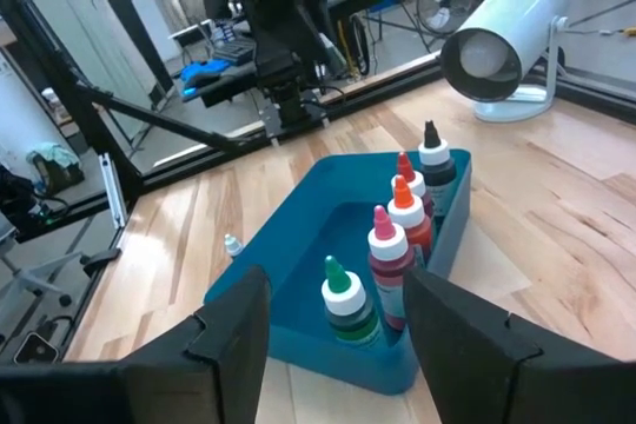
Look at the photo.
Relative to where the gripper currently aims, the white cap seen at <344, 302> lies 0.7 in to the right and 3.3 in down.
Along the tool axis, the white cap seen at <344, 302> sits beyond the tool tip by 4.6 in.
